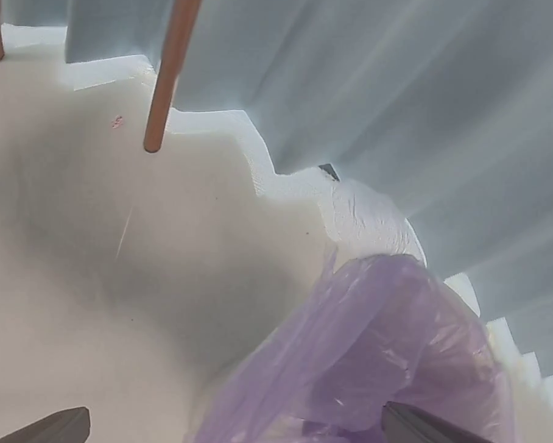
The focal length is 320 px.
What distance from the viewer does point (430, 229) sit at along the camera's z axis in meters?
0.591

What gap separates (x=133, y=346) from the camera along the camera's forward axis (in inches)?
12.24

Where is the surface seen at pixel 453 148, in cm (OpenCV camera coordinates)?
(23.7, -9.9, 40.0)

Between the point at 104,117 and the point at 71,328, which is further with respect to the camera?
the point at 104,117

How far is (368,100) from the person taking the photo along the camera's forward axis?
43.3 cm

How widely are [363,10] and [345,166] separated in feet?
0.873

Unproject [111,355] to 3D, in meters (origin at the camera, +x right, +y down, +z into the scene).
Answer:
(-0.177, 0.144, 0.293)

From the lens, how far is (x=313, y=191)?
0.591 meters

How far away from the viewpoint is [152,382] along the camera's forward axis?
30.1 cm

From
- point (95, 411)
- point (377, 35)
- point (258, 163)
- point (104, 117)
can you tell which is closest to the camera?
point (95, 411)

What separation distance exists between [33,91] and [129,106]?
164 mm

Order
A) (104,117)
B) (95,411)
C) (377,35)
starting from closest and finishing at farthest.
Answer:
(95,411) → (377,35) → (104,117)

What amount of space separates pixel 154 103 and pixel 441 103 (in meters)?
0.382

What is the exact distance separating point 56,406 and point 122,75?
1.739ft

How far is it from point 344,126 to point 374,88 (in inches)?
3.09

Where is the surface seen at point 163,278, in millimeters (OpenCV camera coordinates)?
(-139, 70, 370)

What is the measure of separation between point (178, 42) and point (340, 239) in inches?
15.94

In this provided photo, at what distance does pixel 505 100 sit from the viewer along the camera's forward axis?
0.336 meters

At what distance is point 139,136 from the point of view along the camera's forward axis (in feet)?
1.510

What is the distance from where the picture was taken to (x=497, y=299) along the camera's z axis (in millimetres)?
612

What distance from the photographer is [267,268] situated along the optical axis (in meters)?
0.457

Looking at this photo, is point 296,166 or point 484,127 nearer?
point 484,127

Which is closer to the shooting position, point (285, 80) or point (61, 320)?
point (61, 320)
